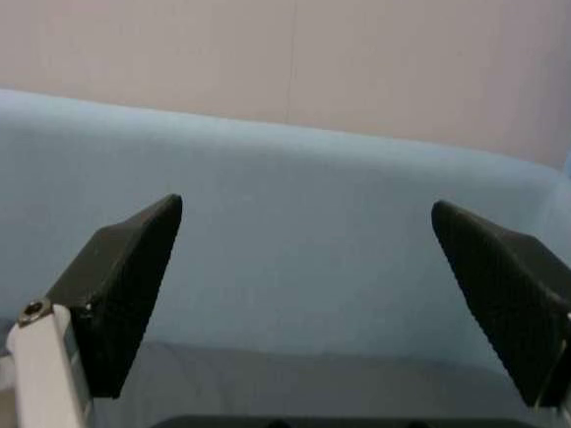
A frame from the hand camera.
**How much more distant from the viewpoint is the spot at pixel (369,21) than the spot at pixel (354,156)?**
Estimated 5.8 centimetres.

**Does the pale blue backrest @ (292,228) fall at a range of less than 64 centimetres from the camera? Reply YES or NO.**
YES

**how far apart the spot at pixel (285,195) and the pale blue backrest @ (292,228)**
Roughly 3.1 centimetres.

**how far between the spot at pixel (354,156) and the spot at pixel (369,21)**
Approximately 15.1 centimetres.

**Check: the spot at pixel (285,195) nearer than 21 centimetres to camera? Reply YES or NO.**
NO

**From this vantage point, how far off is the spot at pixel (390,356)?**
The depth is 41.7 centimetres.

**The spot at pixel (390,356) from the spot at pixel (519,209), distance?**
Roughly 20.0 centimetres in a straight line.

